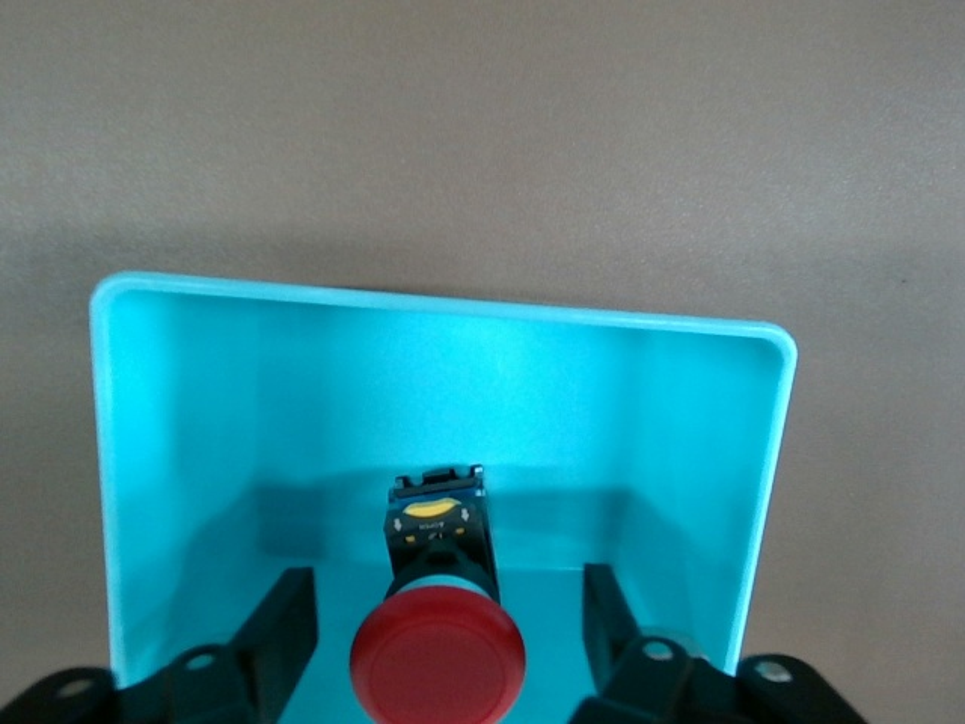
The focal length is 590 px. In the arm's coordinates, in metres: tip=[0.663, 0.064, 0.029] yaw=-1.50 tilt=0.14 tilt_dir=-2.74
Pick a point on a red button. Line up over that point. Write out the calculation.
Red button: at (438, 661)
Spot straight below the gripper: (450, 589)
Error right in the image ~ -0.001 m
Error up in the image ~ 0.013 m (measured in the arm's xy plane; from this camera angle, the point appears below the landing spot)
Image right, in the arm's axes = (cos(yaw), sin(yaw)) = (cos(-1.50), sin(-1.50)) = (0.071, -0.997)
Image up, in the arm's axes = (-sin(yaw), cos(yaw)) = (0.997, 0.071)
Move = error right * image right + error up * image up = -0.001 * (0.071, -0.997) + 0.013 * (0.997, 0.071) = (0.013, 0.002) m
New position = tip + move = (0.663, 0.064) + (0.013, 0.002) = (0.676, 0.066) m
Length of the move = sqrt(0.013**2 + 0.002**2) = 0.013 m
Lined up already (within 0.02 m)? 0.013 < 0.02, so yes
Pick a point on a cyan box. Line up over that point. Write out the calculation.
Cyan box: at (754, 453)
Spot straight below the gripper: (450, 589)
Error right in the image ~ 0.070 m
Error up in the image ~ 0.048 m
Image right, in the arm's axes = (cos(yaw), sin(yaw)) = (cos(-1.50), sin(-1.50)) = (0.071, -0.997)
Image up, in the arm's axes = (-sin(yaw), cos(yaw)) = (0.997, 0.071)
Move = error right * image right + error up * image up = 0.070 * (0.071, -0.997) + 0.048 * (0.997, 0.071) = (0.053, -0.066) m
New position = tip + move = (0.663, 0.064) + (0.053, -0.066) = (0.716, -0.002) m
Length of the move = sqrt(0.053**2 + (-0.066)**2) = 0.085 m
Lined up already (within 0.02 m)? 0.085 >= 0.02, so no
